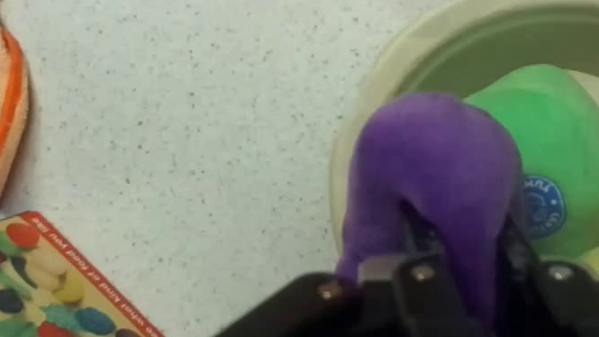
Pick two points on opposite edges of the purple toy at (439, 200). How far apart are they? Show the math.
Actual size ≈ 4.0 cm
Endpoints: (350, 177), (504, 218)
Size in pixels = √((504 − 350)² + (218 − 177)²) = 159 px
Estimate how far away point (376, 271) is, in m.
0.14
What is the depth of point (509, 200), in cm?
15.5
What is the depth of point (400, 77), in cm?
23.2
